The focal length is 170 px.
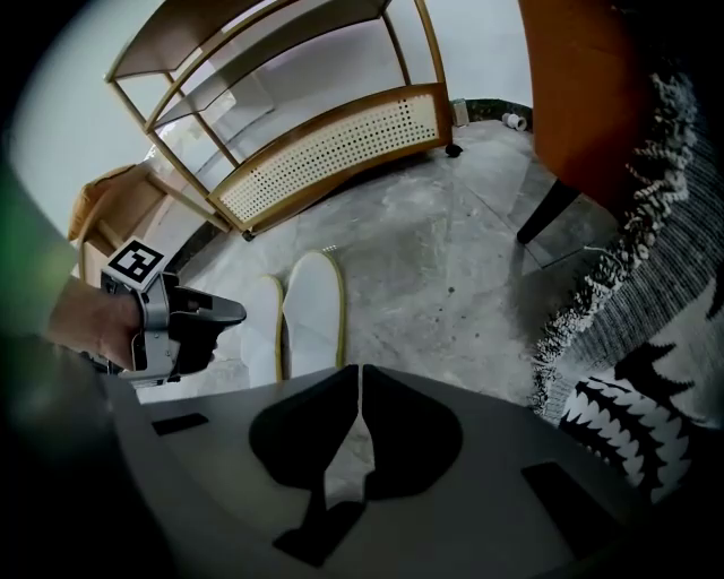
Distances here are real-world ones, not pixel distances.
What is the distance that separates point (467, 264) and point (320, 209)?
1.234 ft

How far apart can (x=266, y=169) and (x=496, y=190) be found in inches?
20.10

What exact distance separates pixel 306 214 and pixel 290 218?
61mm

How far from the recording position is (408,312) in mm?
220

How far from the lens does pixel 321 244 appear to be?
35.0 cm

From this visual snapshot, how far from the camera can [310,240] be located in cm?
37.3

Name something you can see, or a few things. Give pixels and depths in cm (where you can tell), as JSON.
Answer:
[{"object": "perforated cane panel", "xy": [327, 157], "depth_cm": 33.6}, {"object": "orange chair", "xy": [578, 102]}]

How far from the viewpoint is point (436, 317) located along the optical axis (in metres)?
0.205

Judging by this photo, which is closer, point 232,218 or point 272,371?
point 272,371

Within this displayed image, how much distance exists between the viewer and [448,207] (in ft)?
0.942

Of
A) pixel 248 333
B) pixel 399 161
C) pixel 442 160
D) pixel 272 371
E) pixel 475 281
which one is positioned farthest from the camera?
pixel 399 161

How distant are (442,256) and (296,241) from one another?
0.324 m

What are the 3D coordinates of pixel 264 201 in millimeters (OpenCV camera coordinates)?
(-267, -224, 397)

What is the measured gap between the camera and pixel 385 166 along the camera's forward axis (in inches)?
17.41

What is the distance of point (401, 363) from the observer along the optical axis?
0.193m

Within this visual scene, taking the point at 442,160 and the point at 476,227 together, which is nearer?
the point at 476,227

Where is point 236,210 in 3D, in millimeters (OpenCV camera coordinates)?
(-358, -210, 399)

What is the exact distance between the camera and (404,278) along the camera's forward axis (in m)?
0.247
